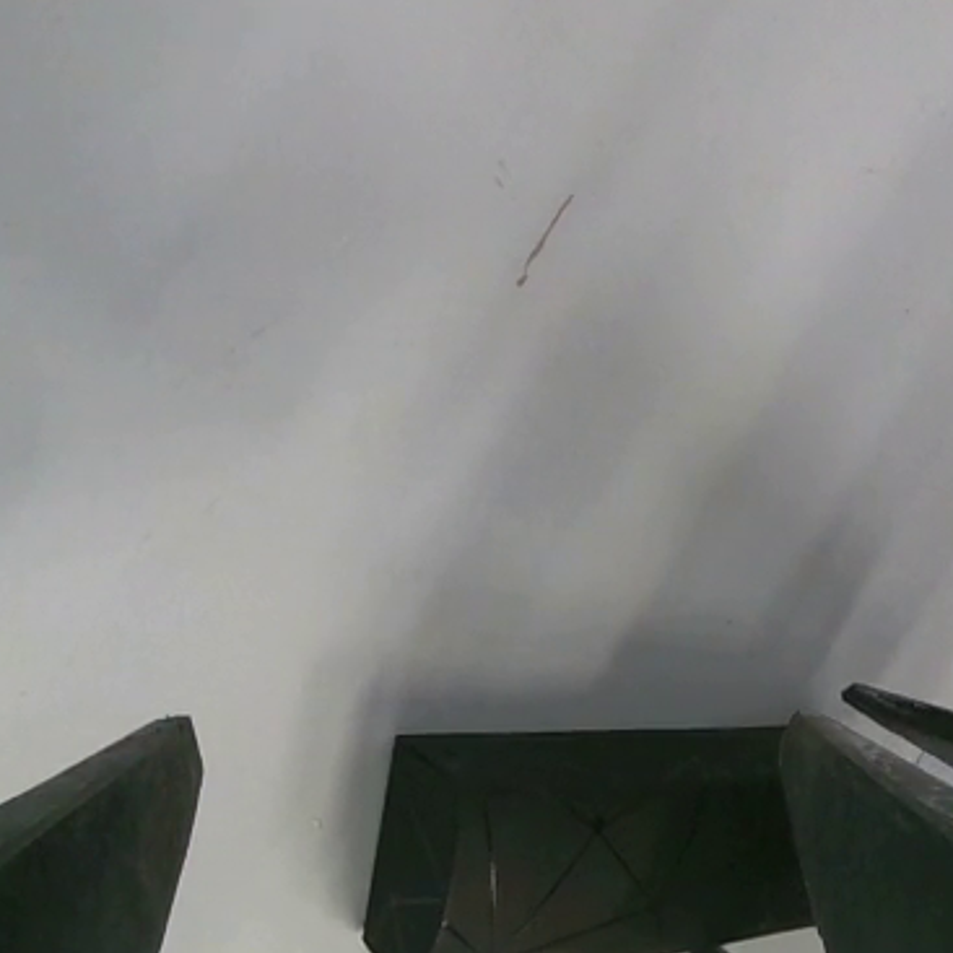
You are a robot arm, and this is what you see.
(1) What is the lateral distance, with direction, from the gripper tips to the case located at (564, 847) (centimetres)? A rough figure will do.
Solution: Right: 2 cm.
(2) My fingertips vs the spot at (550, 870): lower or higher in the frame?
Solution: Higher.
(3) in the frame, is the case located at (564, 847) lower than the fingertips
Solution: Yes.
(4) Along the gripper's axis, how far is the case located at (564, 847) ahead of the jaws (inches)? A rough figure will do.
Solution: 1 in.
